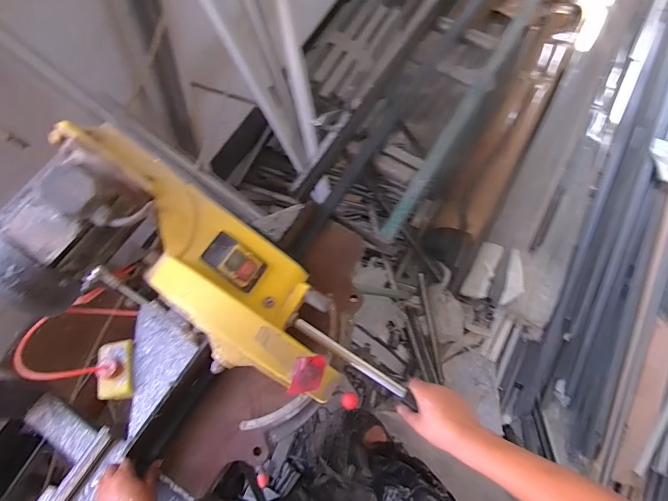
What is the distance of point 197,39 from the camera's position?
0.93m

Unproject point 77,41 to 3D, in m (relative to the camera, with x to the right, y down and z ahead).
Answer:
(-0.493, -0.401, 0.753)

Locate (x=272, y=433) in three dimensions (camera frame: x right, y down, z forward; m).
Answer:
(-0.112, 0.334, 0.722)

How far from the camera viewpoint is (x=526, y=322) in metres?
1.44

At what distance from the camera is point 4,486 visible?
1220 millimetres

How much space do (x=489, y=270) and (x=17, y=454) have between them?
5.521 feet

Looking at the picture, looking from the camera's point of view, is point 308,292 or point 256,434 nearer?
point 308,292

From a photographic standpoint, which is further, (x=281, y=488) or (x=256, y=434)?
(x=281, y=488)

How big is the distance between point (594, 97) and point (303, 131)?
159.6 cm

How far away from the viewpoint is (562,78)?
1784 millimetres

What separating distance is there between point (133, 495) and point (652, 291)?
173.9 centimetres

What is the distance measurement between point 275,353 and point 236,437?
0.33 meters

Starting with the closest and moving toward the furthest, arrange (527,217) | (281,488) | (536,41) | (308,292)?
1. (308,292)
2. (281,488)
3. (527,217)
4. (536,41)

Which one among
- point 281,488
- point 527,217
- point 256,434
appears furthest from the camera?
point 527,217

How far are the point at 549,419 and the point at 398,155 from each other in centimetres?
107.1

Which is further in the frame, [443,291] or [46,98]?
[443,291]

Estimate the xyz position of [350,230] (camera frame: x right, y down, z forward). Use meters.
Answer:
(0.034, -0.042, 0.852)

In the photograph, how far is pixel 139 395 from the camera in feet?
2.42

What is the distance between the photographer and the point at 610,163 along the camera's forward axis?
1705mm

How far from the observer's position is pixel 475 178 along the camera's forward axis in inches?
57.93

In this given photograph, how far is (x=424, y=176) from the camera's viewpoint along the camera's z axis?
90.7 cm

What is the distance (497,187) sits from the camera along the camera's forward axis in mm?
1478

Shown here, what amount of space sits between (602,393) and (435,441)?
1161 mm
